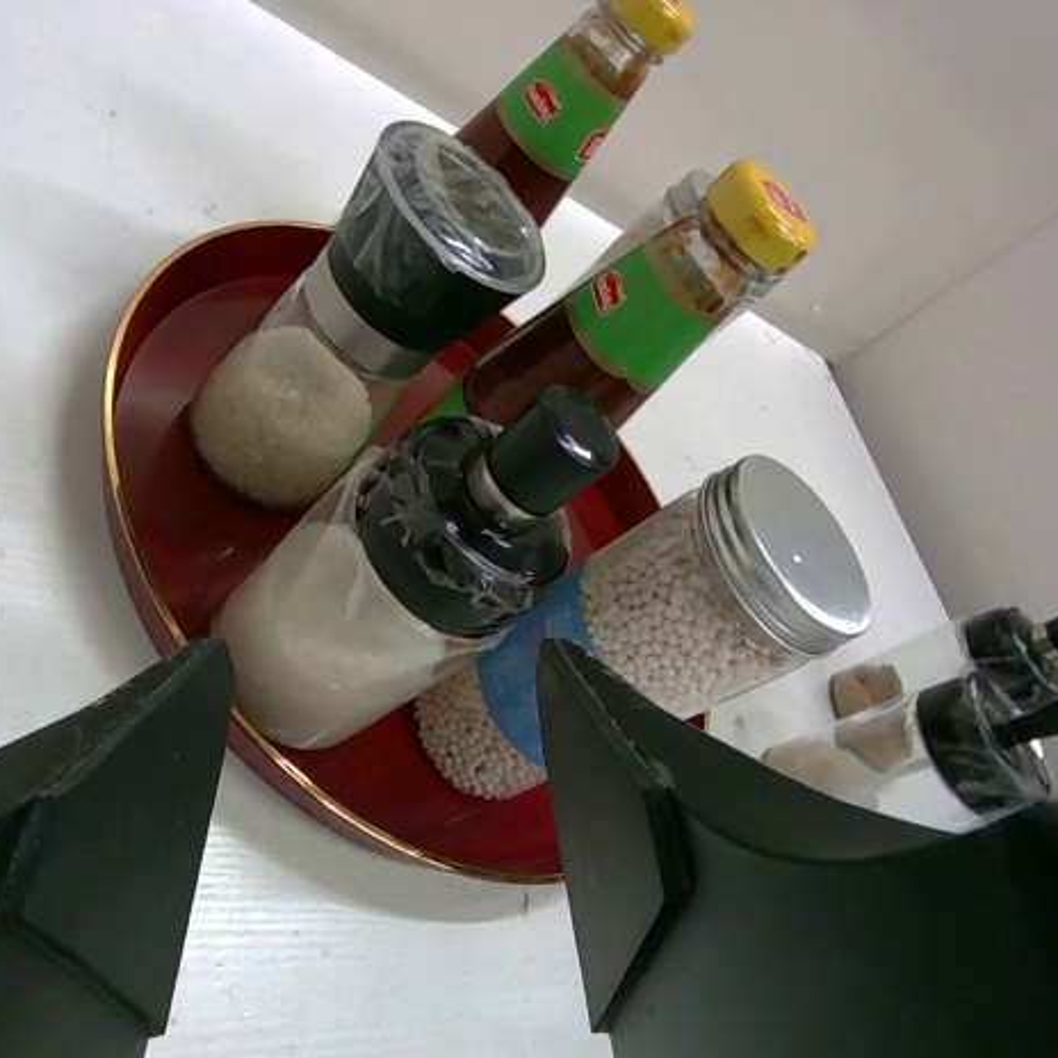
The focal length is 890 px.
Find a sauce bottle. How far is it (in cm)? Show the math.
Location: (550, 119)
Edges: (548, 48), (618, 117)
Span in pixels = √((618 − 548)² + (117 − 48)²) = 98 px
Actual span ≈ 3.4 cm
Depth = focal length × actual span ÷ span in pixels = 890 × 3.4 ÷ 98 = 30.9 cm
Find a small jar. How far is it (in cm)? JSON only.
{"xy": [737, 582], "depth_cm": 22.5}
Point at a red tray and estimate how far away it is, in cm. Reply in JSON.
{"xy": [185, 536], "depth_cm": 30.8}
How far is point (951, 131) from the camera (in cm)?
69.6
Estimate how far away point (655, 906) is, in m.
0.080
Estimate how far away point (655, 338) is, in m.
0.260
